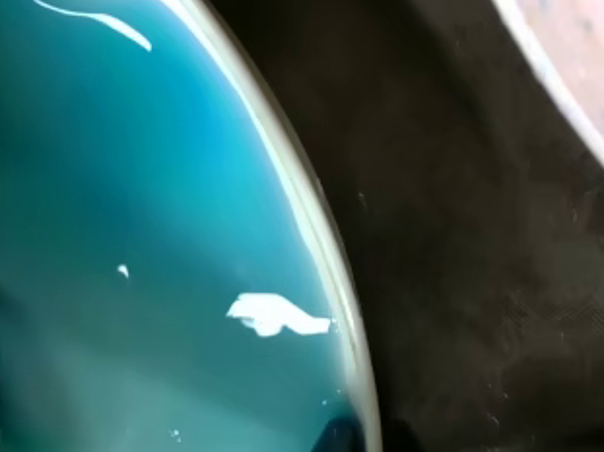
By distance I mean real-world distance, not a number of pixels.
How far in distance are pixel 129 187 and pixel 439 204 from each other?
46 mm

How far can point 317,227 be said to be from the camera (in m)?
0.09

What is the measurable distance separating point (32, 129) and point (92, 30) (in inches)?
0.80

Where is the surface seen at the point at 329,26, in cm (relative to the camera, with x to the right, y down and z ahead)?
(0.4, -2.5, 7.8)

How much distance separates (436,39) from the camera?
0.244 feet

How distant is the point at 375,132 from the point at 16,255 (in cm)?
6.5

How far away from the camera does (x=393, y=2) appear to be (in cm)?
7.4

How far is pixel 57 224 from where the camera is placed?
0.10 metres

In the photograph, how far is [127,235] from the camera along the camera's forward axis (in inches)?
3.94

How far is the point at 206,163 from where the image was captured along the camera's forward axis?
3.50 inches

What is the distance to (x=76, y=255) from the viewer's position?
0.10 m

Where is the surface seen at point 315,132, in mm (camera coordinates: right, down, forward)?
(2, -12, 84)

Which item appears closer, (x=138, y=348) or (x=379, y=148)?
(x=379, y=148)

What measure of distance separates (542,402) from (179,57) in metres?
0.07

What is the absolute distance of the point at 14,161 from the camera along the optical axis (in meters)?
0.10

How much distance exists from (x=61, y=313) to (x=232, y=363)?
31 millimetres

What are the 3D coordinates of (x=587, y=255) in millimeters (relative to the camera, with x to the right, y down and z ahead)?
(37, 4, 79)

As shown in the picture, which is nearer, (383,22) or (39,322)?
(383,22)

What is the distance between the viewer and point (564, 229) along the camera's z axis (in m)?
0.08

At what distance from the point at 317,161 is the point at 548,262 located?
0.03 meters

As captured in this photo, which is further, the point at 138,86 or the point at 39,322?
the point at 39,322
